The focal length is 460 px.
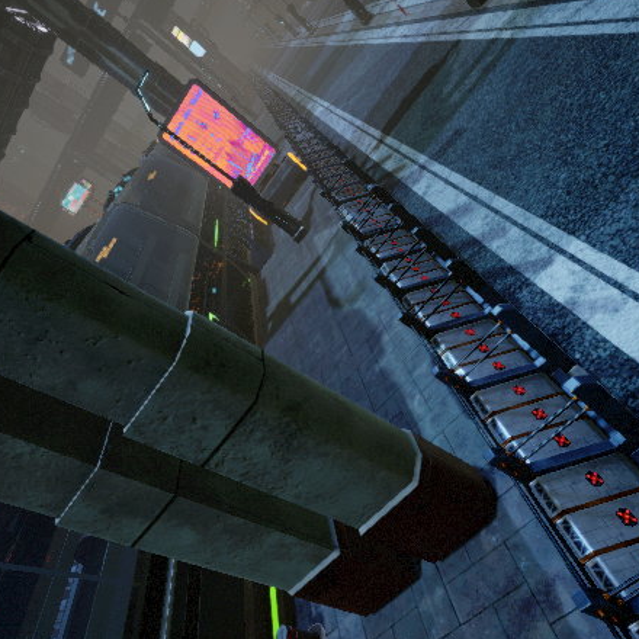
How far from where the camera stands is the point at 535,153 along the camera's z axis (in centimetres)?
748

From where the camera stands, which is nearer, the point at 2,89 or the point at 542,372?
the point at 542,372

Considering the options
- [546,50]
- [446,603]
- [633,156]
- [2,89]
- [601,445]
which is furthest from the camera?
[2,89]

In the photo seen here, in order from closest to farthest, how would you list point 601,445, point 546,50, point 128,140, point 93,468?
point 93,468 → point 601,445 → point 546,50 → point 128,140

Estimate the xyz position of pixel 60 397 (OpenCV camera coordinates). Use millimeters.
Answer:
(-1782, 550, 3201)

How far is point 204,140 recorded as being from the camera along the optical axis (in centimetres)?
2229

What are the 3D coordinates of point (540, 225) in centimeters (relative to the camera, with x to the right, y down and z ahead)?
(306, -125, 649)

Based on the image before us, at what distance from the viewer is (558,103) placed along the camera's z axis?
769cm

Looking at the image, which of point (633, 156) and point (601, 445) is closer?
point (601, 445)

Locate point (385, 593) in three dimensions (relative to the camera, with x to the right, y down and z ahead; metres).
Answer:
(0.74, 3.08, 4.91)

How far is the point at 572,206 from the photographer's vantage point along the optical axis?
20.3 ft

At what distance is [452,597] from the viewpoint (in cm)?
453

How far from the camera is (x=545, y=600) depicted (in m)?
3.85

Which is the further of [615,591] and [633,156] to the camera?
[633,156]

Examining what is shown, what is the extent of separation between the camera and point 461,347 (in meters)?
5.49

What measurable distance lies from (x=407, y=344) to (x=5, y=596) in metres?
5.99

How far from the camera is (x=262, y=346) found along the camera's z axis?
15716 mm

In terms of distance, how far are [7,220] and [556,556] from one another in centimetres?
504

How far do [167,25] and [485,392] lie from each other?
60.7 m

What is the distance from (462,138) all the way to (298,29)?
48.0m

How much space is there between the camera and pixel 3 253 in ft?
9.24

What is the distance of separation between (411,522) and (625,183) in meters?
4.76

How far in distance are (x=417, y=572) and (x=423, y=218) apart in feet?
21.2
